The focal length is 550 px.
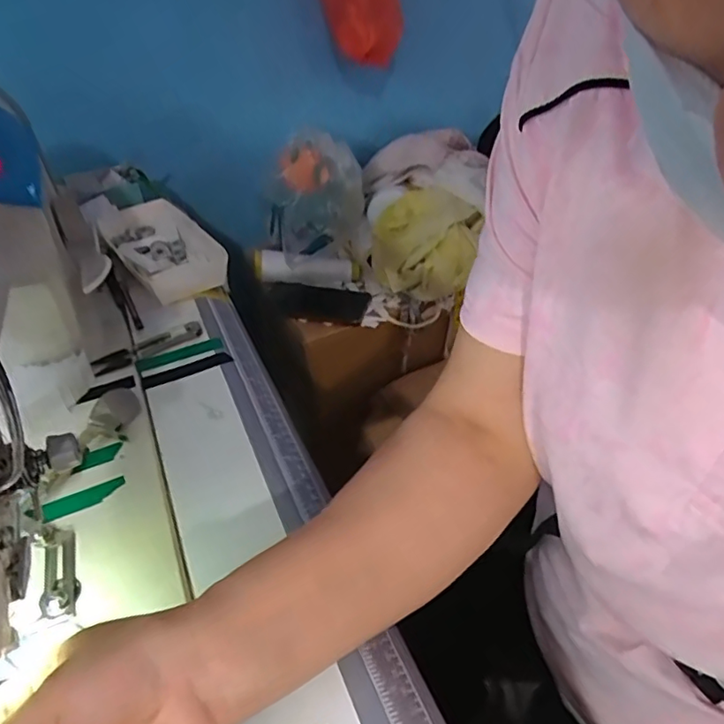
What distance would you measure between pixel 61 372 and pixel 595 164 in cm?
42.0

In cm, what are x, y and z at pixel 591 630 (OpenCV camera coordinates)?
(15.6, 18.3, 37.6)

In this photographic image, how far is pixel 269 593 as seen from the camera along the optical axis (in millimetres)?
264

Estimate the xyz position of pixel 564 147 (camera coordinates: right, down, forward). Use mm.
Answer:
(92, -98, 251)

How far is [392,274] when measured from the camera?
0.839m

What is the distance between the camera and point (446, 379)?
354 millimetres

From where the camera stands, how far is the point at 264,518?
0.380 meters

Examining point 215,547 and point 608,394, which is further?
point 215,547

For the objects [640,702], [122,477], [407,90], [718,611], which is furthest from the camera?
[407,90]

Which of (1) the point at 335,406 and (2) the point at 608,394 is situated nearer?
(2) the point at 608,394

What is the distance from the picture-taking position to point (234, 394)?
47.0 centimetres

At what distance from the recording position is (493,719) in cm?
77.4

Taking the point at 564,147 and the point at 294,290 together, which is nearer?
the point at 564,147

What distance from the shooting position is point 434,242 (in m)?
0.826

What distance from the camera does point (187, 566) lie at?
1.143 ft

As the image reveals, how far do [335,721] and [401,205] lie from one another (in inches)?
28.61

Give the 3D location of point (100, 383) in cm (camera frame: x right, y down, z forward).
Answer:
(-23.2, 1.9, 49.0)

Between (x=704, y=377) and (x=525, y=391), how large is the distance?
3.91 inches

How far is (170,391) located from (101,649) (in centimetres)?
25.2

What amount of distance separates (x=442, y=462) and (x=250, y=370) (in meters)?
0.233

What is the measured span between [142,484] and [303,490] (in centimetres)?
12.0

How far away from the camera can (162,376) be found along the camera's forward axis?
48.5 cm

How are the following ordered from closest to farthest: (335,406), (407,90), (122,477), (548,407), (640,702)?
1. (548,407)
2. (640,702)
3. (122,477)
4. (335,406)
5. (407,90)
